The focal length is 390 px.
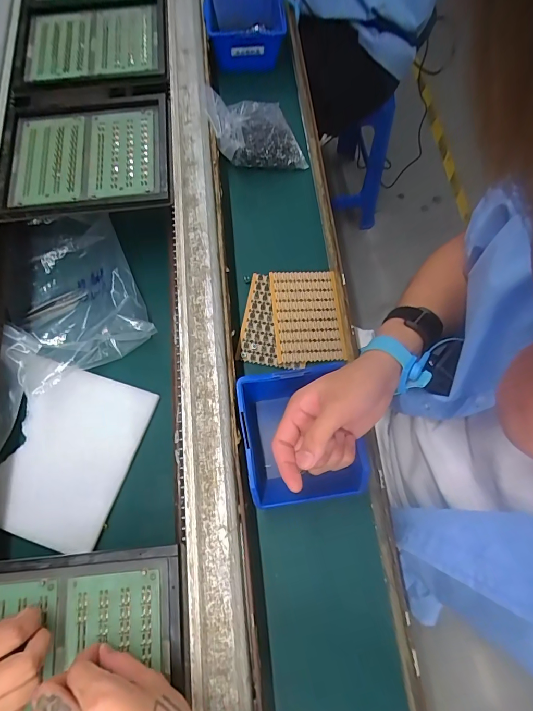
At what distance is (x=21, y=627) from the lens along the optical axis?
0.310 metres

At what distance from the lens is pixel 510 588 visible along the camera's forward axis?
24.9 centimetres

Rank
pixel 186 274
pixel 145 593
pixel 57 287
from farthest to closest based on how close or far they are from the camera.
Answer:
1. pixel 57 287
2. pixel 186 274
3. pixel 145 593

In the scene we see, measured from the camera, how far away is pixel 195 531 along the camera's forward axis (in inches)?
14.32

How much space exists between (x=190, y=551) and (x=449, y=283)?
37.9 cm

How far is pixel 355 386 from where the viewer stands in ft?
1.103

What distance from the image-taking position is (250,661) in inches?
13.20

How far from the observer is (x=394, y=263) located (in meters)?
1.422

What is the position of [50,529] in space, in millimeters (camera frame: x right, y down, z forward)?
(-257, 207, 455)

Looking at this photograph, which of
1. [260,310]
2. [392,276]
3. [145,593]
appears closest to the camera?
[145,593]

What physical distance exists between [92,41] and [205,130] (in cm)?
17.6

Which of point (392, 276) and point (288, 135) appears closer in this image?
point (288, 135)

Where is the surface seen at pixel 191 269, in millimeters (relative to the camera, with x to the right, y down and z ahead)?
(-86, -98, 452)

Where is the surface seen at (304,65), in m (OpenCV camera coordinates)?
(0.062, -0.482, 0.668)

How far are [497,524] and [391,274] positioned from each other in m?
1.255

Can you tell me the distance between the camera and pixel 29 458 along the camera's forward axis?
19.17 inches

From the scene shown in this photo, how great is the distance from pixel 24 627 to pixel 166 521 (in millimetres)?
181

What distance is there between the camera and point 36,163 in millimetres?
494

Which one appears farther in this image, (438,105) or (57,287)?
(438,105)

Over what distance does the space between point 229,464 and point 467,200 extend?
1450 millimetres

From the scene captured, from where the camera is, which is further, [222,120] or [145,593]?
[222,120]

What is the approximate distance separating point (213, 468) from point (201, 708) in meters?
0.193

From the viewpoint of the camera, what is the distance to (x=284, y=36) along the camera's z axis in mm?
636
